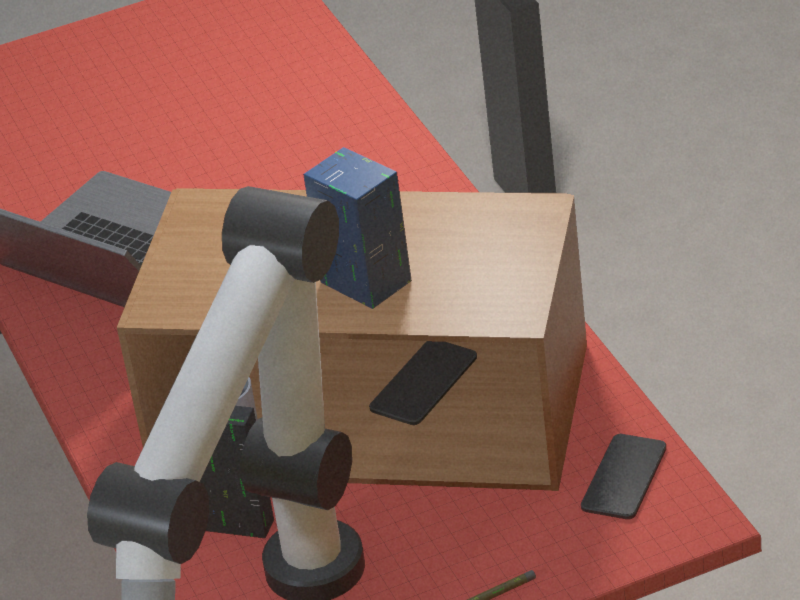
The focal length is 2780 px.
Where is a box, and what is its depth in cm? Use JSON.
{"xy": [363, 226], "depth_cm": 324.6}
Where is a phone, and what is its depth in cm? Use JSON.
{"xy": [423, 382], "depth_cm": 354.8}
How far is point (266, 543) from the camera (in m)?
3.32
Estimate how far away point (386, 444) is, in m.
3.47
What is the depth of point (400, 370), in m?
3.57
